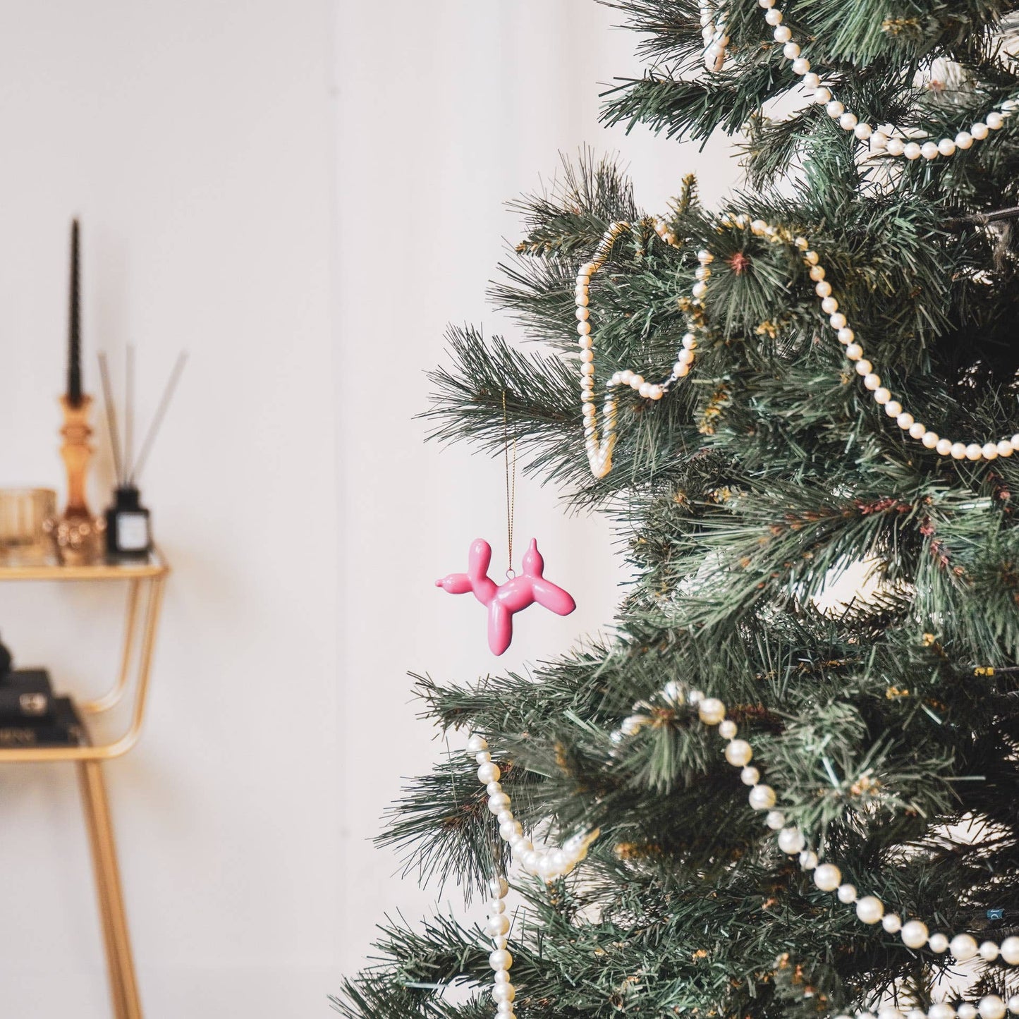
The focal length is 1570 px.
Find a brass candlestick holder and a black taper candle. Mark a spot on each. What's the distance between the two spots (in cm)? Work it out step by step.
Brass candlestick holder: pixel (77, 514), depth ≈ 180.1 cm
Black taper candle: pixel (73, 327), depth ≈ 181.1 cm
Difference in the image plane ≈ 21.5 cm
Depth difference = 181.1 − 180.1 = 1.0 cm
Total distance = √(difference in the image plane² + depth difference²) = √(21.5² + 1.0²) = 21.5 cm
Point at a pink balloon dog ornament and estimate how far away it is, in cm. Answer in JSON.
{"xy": [506, 591], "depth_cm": 111.5}
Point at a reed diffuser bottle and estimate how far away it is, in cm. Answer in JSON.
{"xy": [127, 467], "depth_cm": 190.1}
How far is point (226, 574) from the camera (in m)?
1.948
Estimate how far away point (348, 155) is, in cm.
191.6
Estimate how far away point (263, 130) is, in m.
1.933
